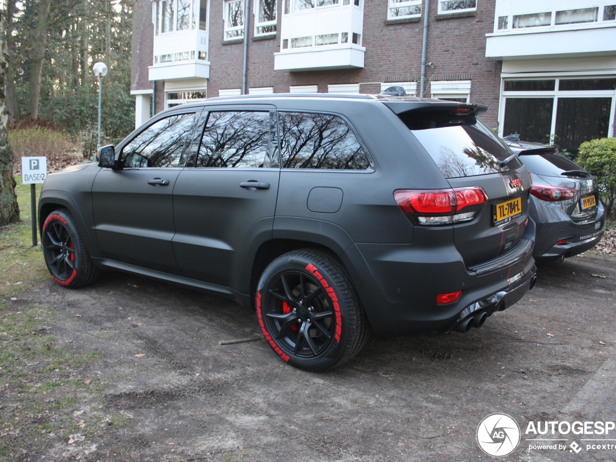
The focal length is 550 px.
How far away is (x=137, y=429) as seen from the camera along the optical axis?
294 centimetres

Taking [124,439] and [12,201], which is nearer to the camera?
[124,439]

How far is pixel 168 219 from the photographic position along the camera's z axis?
446cm

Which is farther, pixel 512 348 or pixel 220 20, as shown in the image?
pixel 220 20

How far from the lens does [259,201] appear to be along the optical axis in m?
3.82

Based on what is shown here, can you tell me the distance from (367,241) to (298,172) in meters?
0.73

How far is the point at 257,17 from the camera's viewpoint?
71.4ft

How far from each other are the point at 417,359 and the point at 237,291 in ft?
4.60

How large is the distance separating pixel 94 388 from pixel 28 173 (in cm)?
456

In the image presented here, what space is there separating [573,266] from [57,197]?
600cm

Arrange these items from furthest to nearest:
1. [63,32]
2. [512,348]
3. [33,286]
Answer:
[63,32], [33,286], [512,348]

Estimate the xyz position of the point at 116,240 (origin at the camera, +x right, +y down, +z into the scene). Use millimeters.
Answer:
(-1719, 83, 4912)

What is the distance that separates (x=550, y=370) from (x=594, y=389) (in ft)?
1.10

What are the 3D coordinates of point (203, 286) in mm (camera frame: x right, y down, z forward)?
(-820, 435, 4330)

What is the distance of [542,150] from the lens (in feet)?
19.4

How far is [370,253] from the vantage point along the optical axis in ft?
10.8

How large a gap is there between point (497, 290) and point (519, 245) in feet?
2.12

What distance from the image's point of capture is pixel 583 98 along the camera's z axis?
47.1 feet

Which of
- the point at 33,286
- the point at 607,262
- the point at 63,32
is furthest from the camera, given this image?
the point at 63,32

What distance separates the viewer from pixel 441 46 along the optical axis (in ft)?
53.9

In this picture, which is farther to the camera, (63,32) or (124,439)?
(63,32)

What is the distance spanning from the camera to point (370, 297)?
11.0 feet

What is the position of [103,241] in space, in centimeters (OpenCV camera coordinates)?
(-188, 9, 504)
